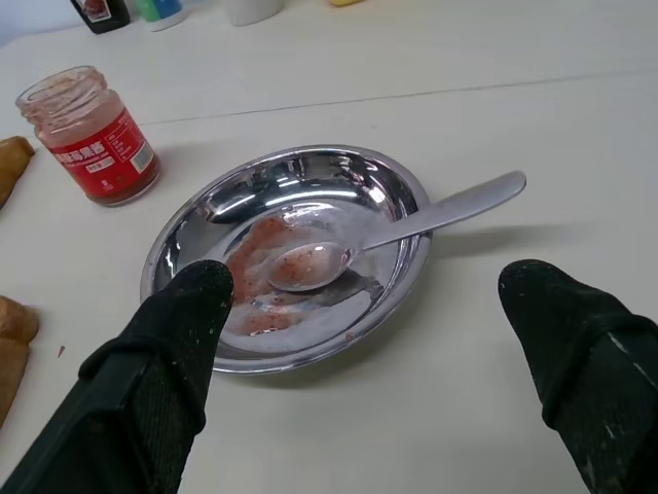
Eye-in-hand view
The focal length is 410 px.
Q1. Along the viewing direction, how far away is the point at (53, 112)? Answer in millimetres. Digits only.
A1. 248

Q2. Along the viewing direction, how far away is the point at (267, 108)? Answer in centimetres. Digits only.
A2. 35

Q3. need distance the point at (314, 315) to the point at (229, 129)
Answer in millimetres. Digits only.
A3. 215

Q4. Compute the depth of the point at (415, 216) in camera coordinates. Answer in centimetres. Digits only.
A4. 18

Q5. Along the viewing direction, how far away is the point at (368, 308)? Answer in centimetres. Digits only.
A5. 17

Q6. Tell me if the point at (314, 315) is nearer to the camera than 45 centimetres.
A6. yep

